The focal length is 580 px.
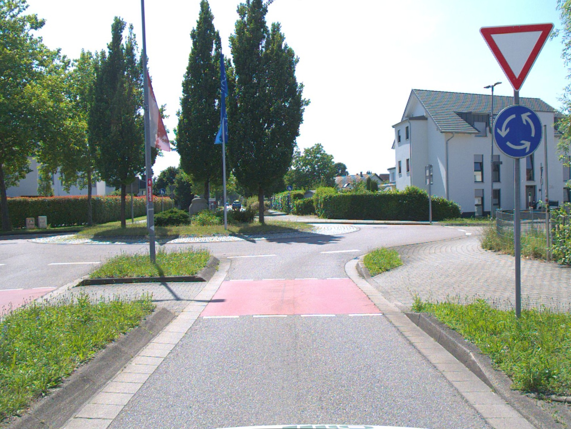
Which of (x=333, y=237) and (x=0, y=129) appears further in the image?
(x=0, y=129)

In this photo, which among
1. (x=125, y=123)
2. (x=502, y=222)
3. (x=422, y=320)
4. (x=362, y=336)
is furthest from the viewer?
(x=125, y=123)

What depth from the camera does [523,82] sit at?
21.8ft

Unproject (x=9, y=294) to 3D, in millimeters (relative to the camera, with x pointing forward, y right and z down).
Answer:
(11398, -5397, 1497)

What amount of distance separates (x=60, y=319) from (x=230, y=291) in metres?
4.59

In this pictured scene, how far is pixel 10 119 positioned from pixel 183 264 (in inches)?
992

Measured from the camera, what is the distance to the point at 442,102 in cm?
5128

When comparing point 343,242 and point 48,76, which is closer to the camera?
point 343,242

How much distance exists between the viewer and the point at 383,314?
828cm

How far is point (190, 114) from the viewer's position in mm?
34554

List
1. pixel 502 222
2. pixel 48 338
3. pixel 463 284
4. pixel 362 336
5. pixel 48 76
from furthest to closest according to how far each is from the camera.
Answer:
pixel 48 76 → pixel 502 222 → pixel 463 284 → pixel 362 336 → pixel 48 338

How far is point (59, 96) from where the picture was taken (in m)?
36.3

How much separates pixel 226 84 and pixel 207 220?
6342 mm

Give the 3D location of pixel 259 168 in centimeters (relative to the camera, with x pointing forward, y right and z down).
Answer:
(2753, -124, -209)

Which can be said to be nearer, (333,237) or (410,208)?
(333,237)

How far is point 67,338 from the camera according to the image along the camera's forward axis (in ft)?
18.6

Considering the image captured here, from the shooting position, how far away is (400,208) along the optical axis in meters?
43.6

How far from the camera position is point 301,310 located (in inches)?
340

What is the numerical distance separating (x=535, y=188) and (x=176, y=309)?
154 ft

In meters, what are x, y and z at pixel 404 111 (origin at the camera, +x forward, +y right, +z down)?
(54.98, 11.42, -9.41)

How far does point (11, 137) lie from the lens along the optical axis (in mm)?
38890

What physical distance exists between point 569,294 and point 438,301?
2.04m

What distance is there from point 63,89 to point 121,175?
38.3ft
